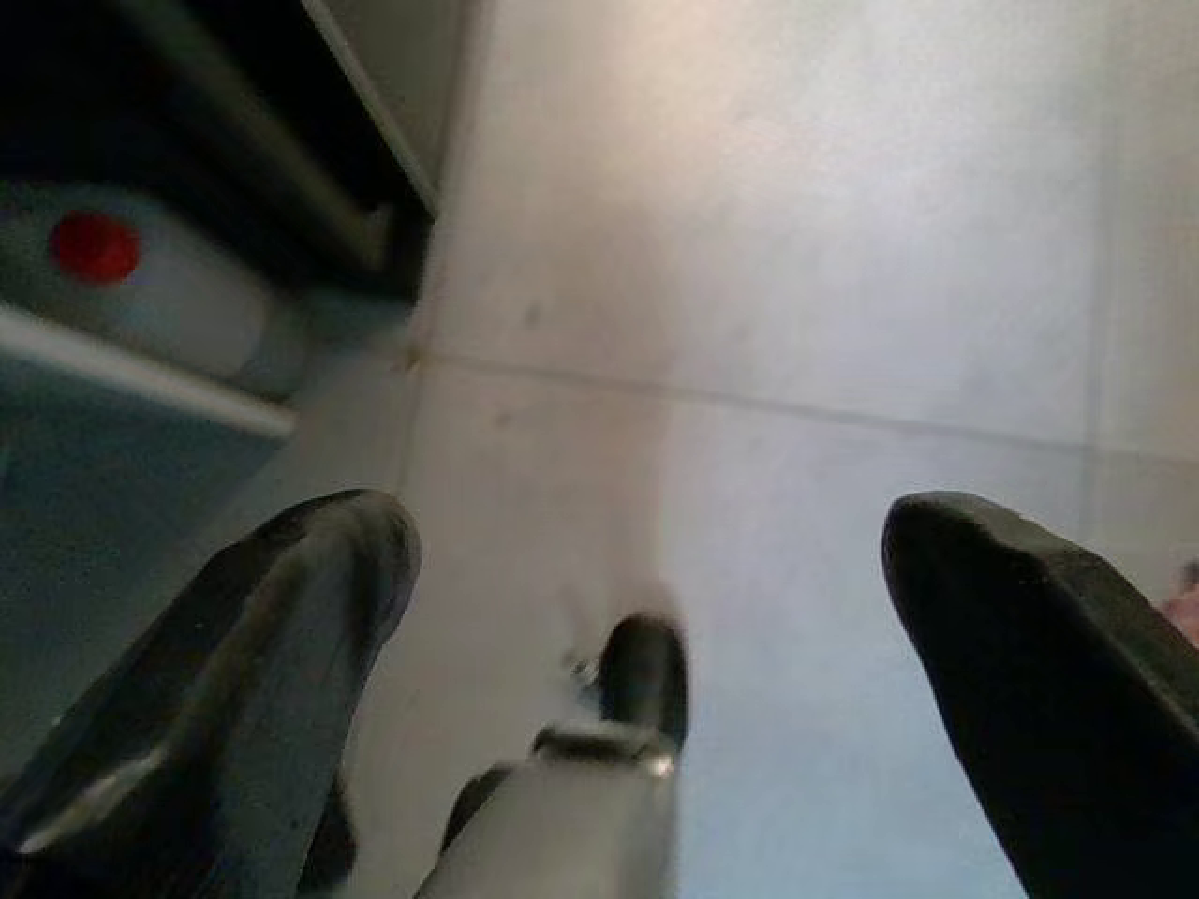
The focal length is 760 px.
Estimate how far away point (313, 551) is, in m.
0.076
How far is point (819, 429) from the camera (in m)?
0.639
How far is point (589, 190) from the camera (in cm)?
69.3
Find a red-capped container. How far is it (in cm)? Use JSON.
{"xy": [162, 283], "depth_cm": 50.4}
